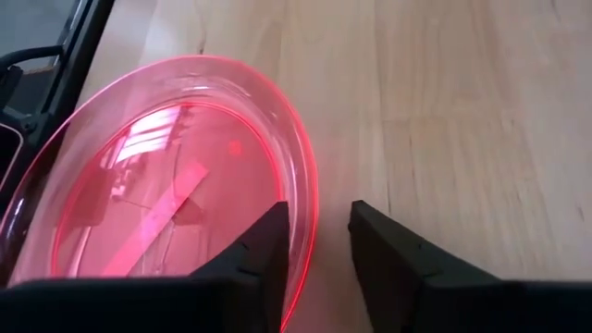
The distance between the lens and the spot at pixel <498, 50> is 114 mm.
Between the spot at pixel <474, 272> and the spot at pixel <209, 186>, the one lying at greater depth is the spot at pixel <209, 186>.
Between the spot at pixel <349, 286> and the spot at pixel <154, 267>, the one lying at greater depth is the spot at pixel <154, 267>.
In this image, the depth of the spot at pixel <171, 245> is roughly 127 mm.
